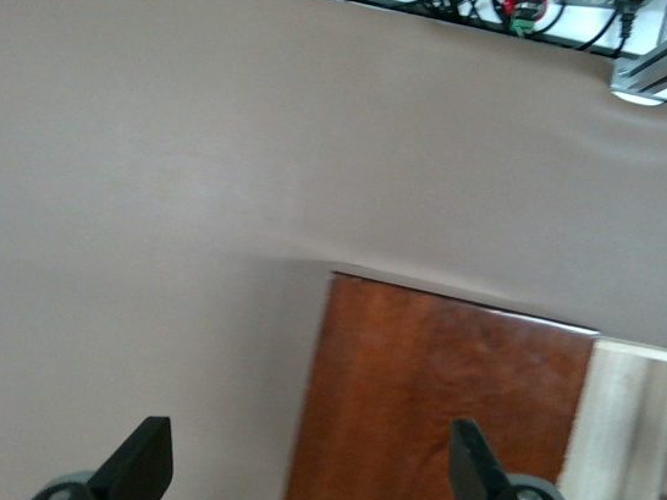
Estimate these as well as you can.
**Question:** How far is the surface at (x=50, y=446) from me, looking through this camera? In inches, please. Format: JSON
**Answer:** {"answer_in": 26.9}

**Question:** Tell me the distance from the viewpoint to the surface at (x=134, y=328). In inches, please. Format: JSON
**Answer:** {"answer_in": 26.5}

**Question:** For this image, determine the depth of the surface at (x=545, y=452). In inches, please. Format: JSON
**Answer:** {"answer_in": 17.3}

**Question:** What's the depth of the box near (x=434, y=419) in this frame? In inches, please. Format: JSON
**Answer:** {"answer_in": 17.4}

**Question:** Compute the depth of the drawer near (x=640, y=430) in camera coordinates. In inches, please. Format: JSON
**Answer:** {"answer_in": 25.0}

**Question:** Checking: how far is the surface at (x=128, y=80) from my camera right now? In inches, please. Format: JSON
**Answer:** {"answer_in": 26.4}

